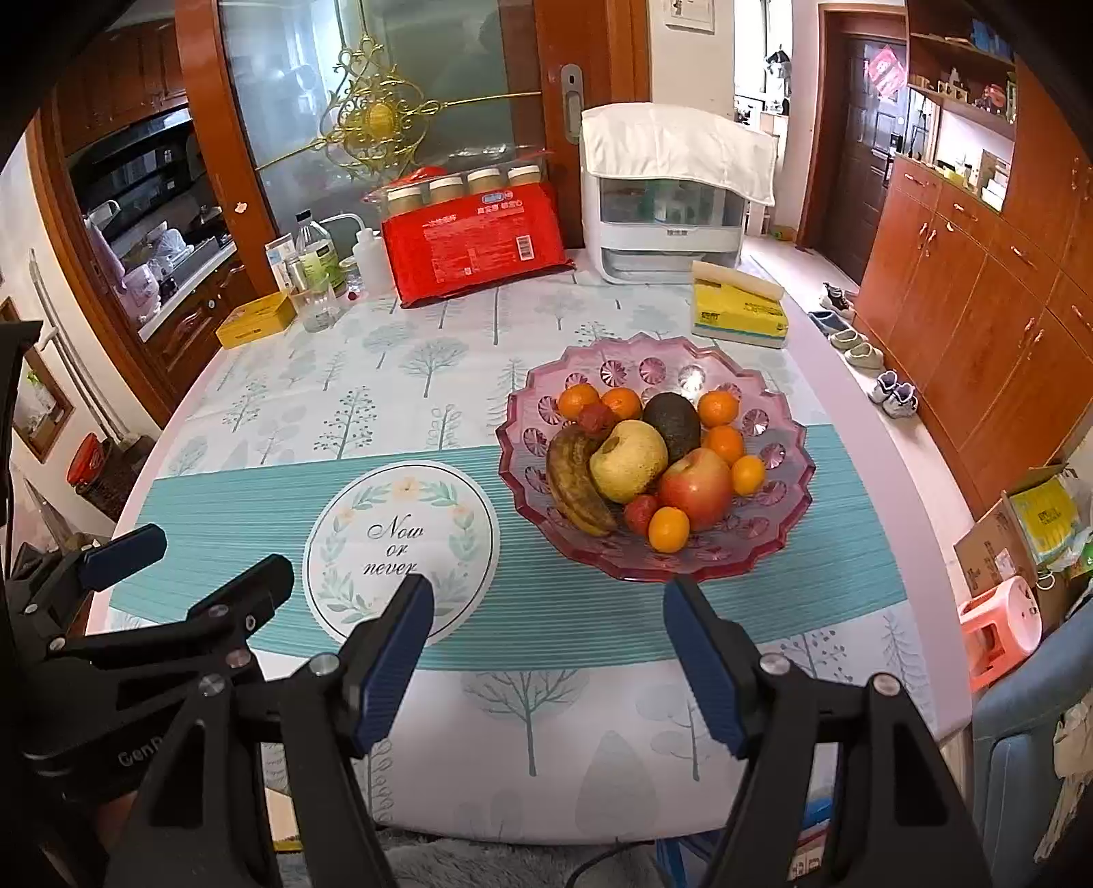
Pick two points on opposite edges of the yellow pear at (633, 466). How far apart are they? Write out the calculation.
Actual size ~ 5.7 cm
Opposite edges: (603, 442), (654, 483)
Apparent size = sqrt((654 - 603)**2 + (483 - 442)**2) = 65 px
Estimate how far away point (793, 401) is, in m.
0.45
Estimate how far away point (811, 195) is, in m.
2.13
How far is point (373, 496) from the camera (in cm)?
40.7
